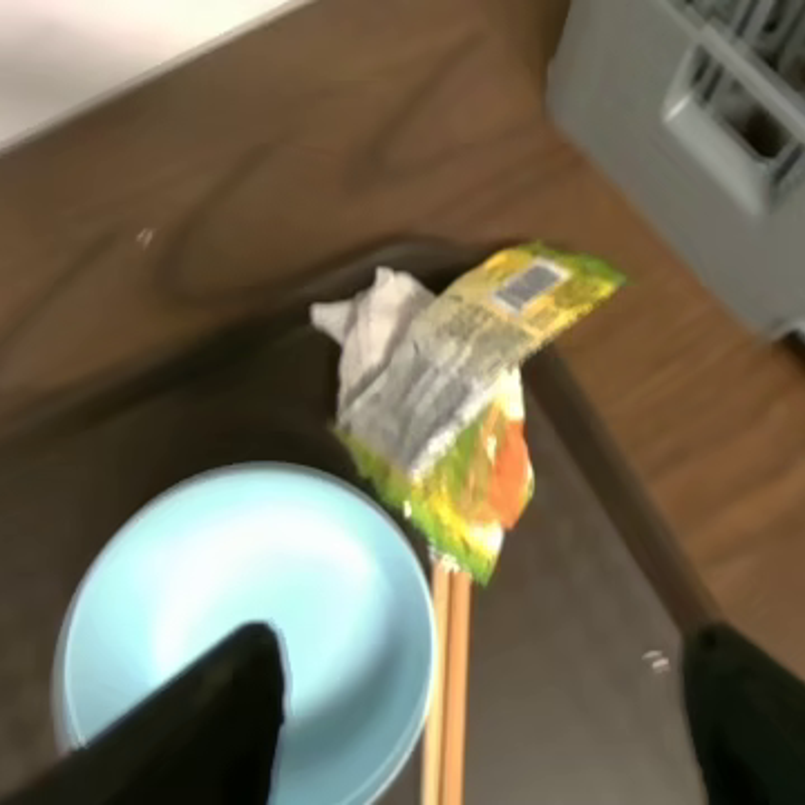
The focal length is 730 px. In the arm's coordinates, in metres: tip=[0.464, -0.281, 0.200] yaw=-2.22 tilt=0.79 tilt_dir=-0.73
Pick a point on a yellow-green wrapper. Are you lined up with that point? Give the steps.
Yellow-green wrapper: at (463, 383)
Going straight down, the gripper lands at: (443, 655)
Offset right in the image ≈ 0.004 m
Offset up in the image ≈ 0.094 m
Image right, in the arm's axes = (cos(yaw), sin(yaw)) = (cos(-2.22), sin(-2.22)) = (-0.605, -0.797)
Image up, in the arm's axes = (-sin(yaw), cos(yaw)) = (0.797, -0.605)
Move = offset right × image right + offset up × image up = 0.004 × (-0.605, -0.797) + 0.094 × (0.797, -0.605) = (0.072, -0.060) m
Goal = tip + move = (0.464, -0.281) + (0.072, -0.060) = (0.536, -0.341) m
Length of the move = √(0.072² + (-0.060)²) = 0.094 m
Lined up (within 0.02 m)? 0.094 ≥ 0.02, so no
